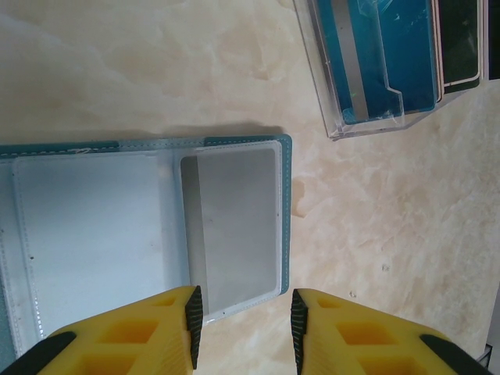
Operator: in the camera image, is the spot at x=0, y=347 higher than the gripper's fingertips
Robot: No.
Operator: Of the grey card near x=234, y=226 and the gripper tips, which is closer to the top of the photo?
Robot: The grey card near x=234, y=226 is closer to the top edge than the gripper tips.
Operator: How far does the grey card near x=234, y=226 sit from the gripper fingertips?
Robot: The Euclidean distance from the gripper fingertips to the grey card near x=234, y=226 is 2.8 in.
